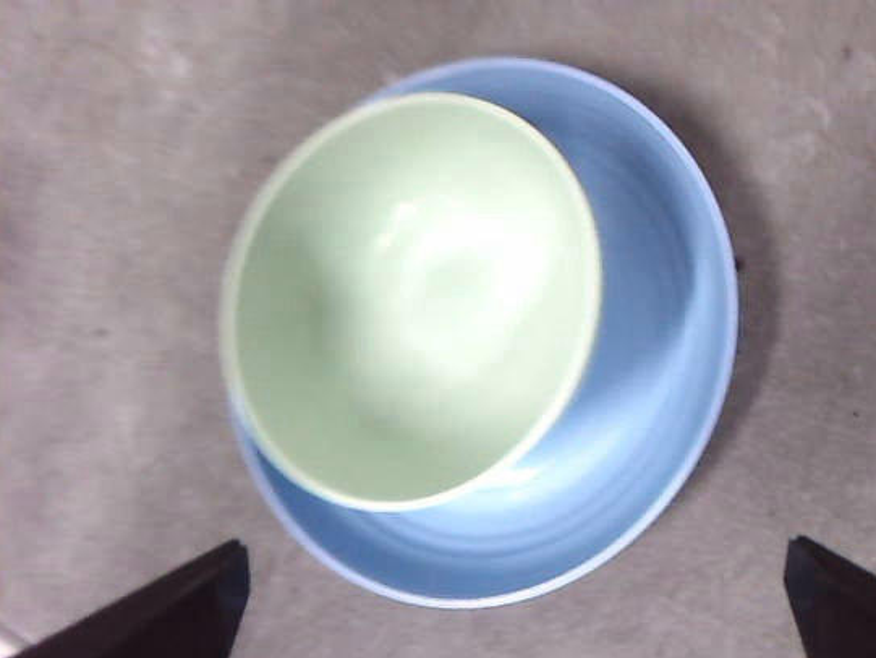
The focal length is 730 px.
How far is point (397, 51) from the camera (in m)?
0.322
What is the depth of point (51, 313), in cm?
37.7
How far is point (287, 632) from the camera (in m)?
0.308
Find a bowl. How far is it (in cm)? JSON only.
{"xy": [408, 320], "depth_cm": 30.0}
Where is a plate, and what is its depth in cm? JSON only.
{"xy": [552, 517], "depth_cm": 26.8}
